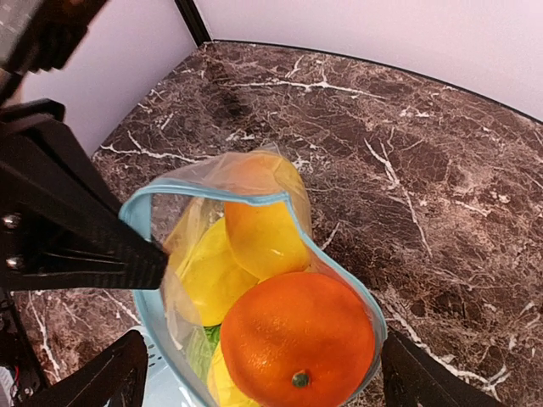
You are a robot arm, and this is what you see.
Operator: Which is in closer range of the fingertips, the orange at (299, 339) or the light blue basket at (172, 385)?
Robot: the orange
